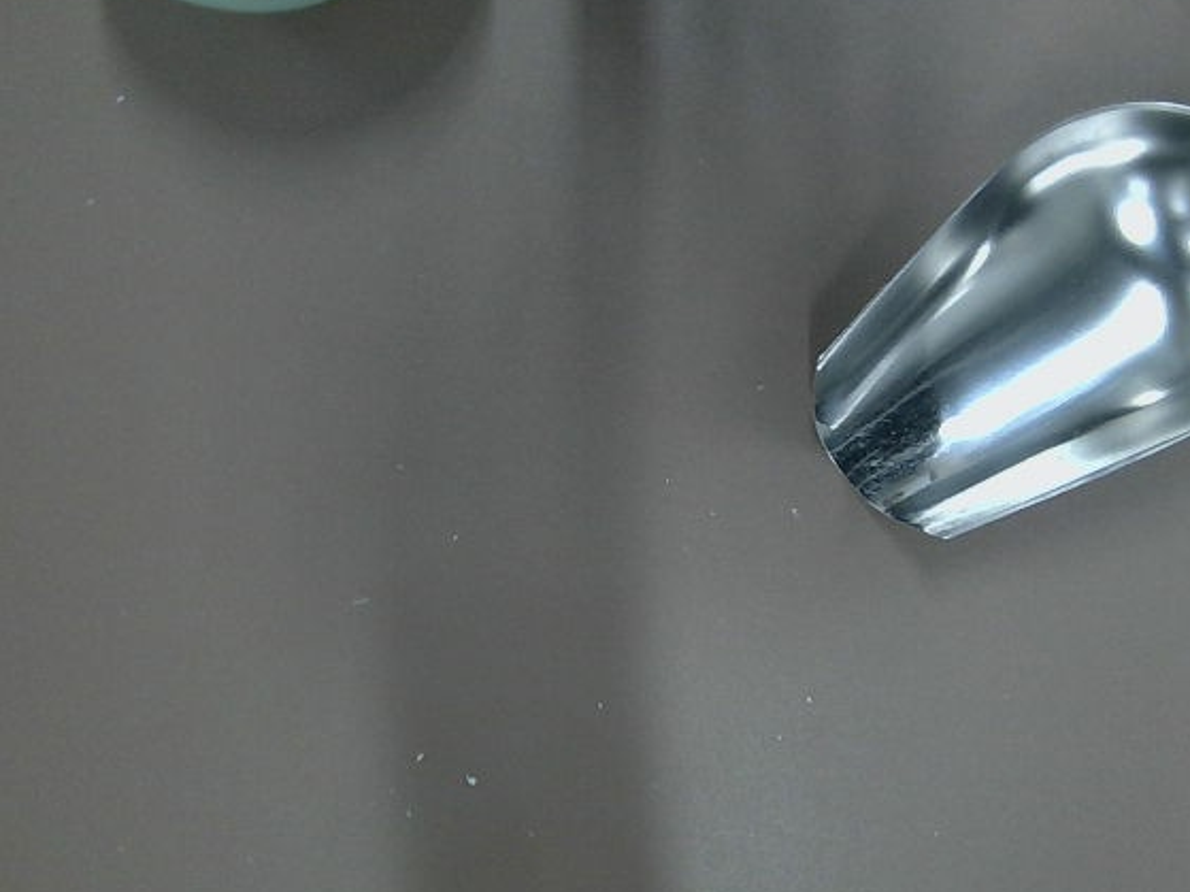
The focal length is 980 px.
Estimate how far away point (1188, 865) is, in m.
0.32
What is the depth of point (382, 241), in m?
0.33
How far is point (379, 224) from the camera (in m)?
0.33
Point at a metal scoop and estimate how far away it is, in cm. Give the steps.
Pixel: (1116, 290)
Edges: (1033, 144), (1181, 439)
Size in pixels = sqrt((1181 - 1033)**2 + (439 - 144)**2) = 330 px
True size ~ 10.0 cm
Depth = focal length * true size / size in pixels = 980 * 10.0 / 330 = 29.7 cm
